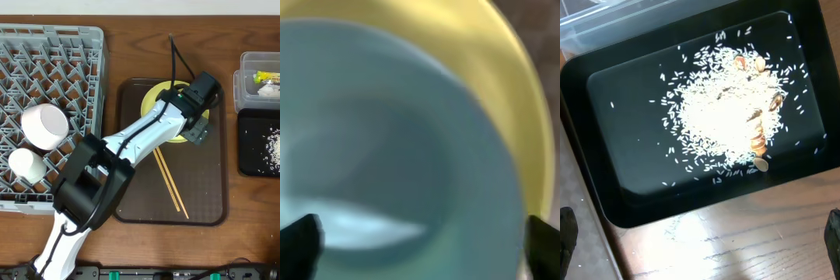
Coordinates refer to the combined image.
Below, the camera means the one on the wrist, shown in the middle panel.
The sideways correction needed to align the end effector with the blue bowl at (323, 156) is 4.3 cm to the left.
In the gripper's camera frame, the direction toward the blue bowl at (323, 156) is up.
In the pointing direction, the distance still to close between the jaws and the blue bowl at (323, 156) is 3.2 cm.
